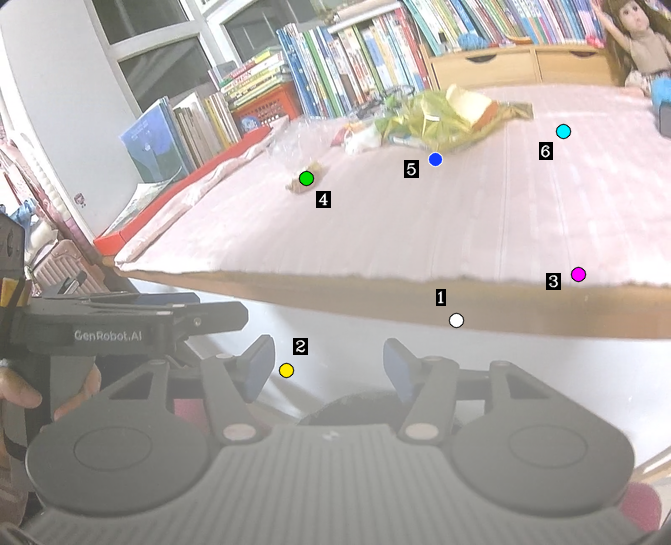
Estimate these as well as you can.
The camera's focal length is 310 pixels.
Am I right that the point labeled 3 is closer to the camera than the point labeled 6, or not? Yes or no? yes
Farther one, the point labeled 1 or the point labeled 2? the point labeled 2
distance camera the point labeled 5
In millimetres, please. 308mm
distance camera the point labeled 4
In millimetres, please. 370mm
